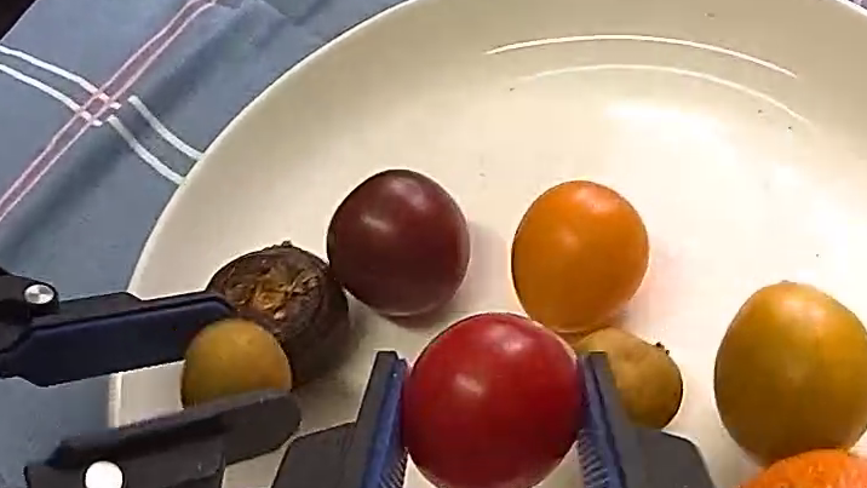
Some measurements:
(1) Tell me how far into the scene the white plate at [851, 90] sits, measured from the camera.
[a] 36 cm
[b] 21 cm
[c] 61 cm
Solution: b
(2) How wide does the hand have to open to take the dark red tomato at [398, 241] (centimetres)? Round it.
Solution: 4 cm.
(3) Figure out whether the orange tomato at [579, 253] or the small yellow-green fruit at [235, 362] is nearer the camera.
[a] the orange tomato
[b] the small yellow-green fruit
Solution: b
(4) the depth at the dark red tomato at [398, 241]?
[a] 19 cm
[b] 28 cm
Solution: a
